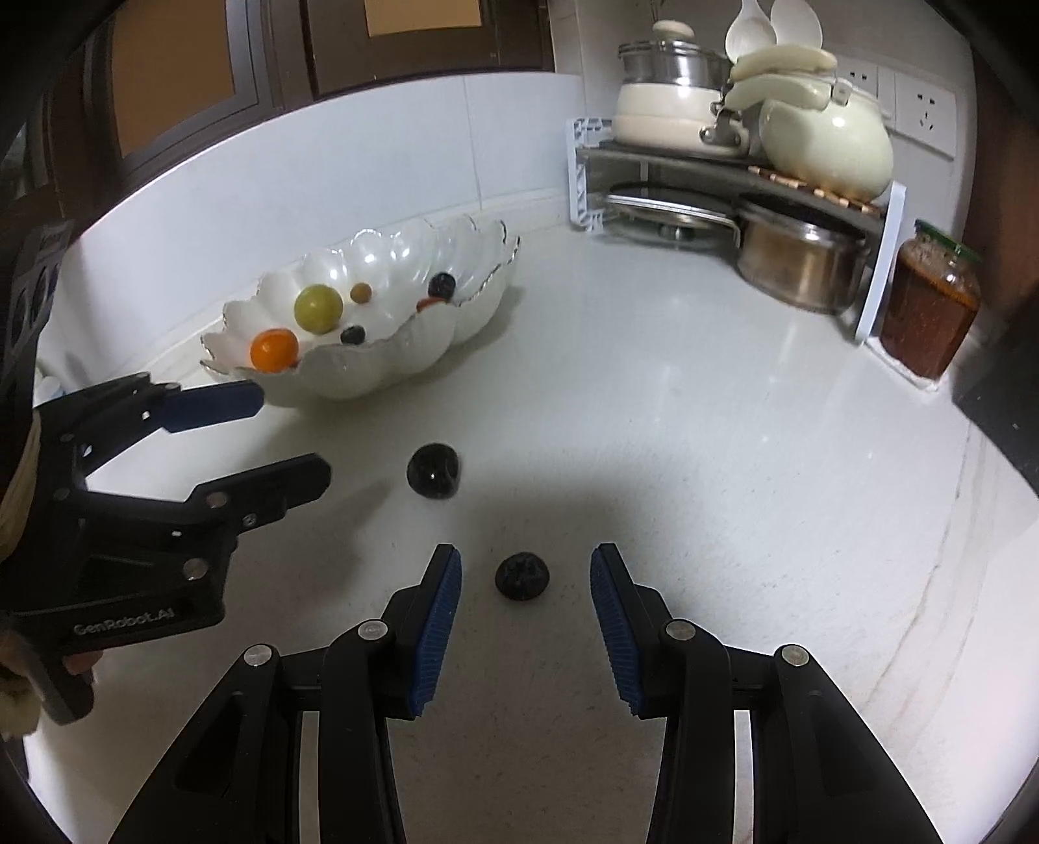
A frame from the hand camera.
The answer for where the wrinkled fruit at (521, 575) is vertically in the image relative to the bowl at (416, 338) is down.
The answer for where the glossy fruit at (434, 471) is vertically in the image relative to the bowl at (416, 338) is down.
